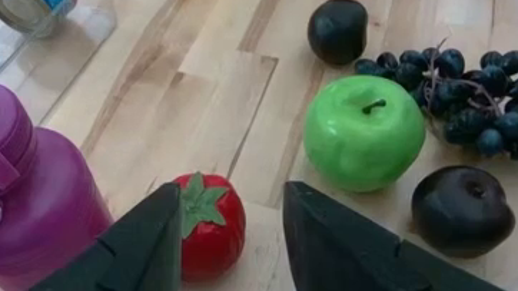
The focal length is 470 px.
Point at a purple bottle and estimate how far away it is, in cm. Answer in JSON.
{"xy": [22, 207], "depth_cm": 19.8}
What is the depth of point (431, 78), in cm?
36.9
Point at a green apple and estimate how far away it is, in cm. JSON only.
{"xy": [365, 121], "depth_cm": 30.0}
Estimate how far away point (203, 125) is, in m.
0.398
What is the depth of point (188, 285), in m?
0.311
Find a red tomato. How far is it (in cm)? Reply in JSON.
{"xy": [212, 207], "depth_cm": 28.0}
